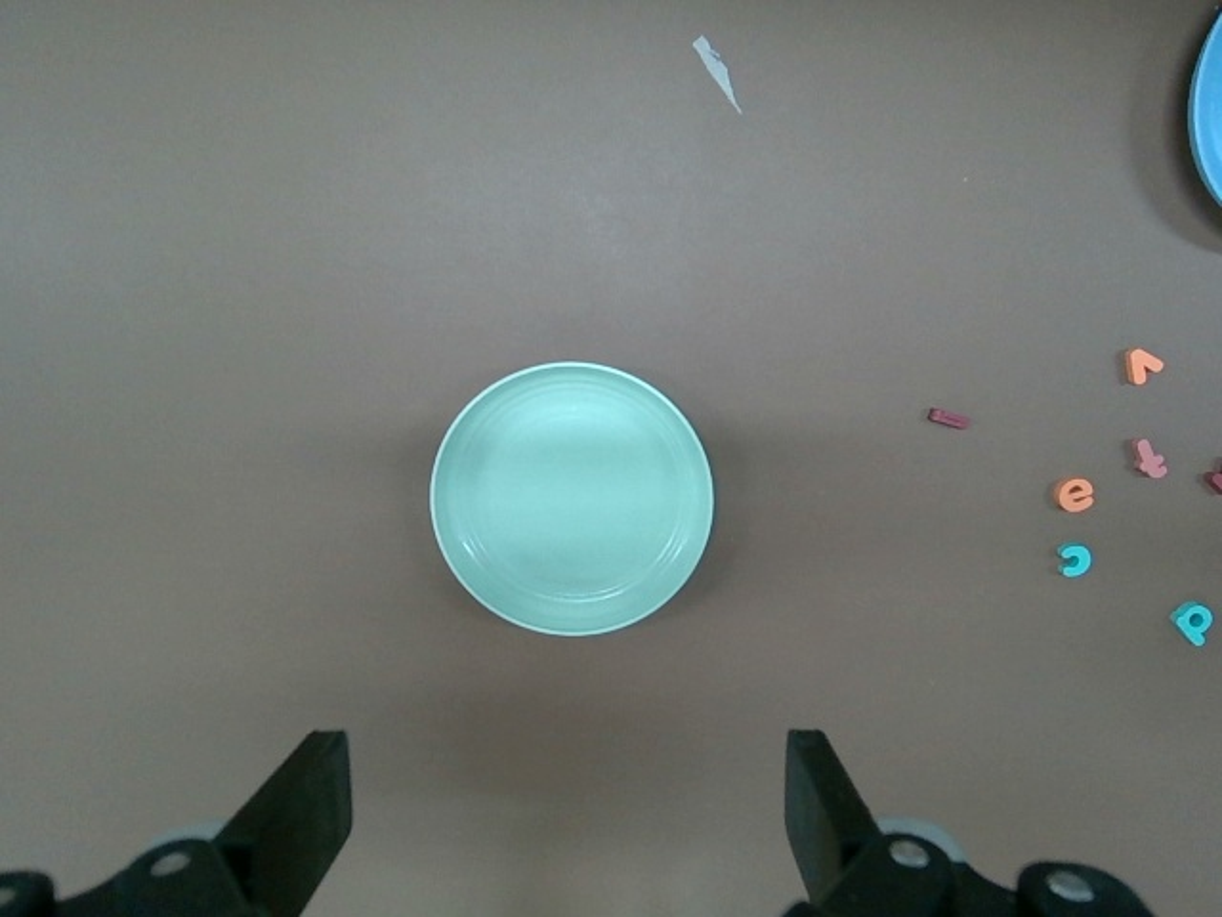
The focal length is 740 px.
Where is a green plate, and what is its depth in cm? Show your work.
Pixel: (569, 497)
Edge pixels: (473, 401), (669, 597)
Size in the image = sqrt((669 - 473)^2 + (597 - 401)^2) = 277 px
Actual size ≈ 19.5 cm
Depth = focal length * actual size / size in the image = 740 * 19.5 / 277 = 52.1 cm
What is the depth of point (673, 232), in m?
0.50
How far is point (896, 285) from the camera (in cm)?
51.2
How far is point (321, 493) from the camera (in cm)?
53.8
